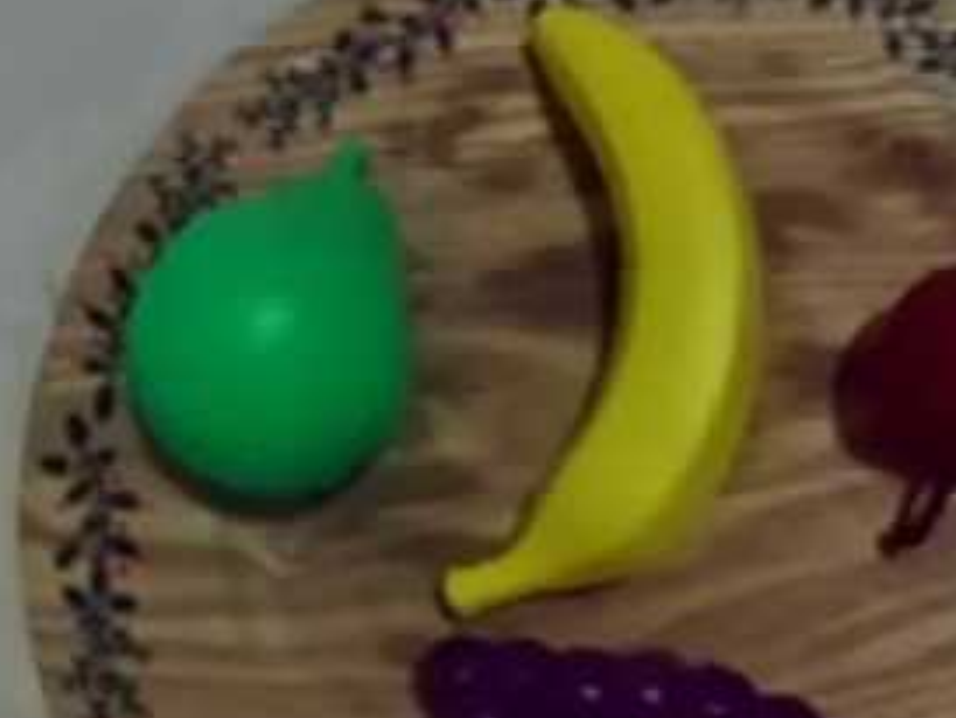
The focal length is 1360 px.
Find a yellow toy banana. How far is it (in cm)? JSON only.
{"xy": [639, 474], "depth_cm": 30.9}
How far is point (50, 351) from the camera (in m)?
0.342
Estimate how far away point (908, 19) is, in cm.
35.2
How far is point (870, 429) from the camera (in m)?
0.341
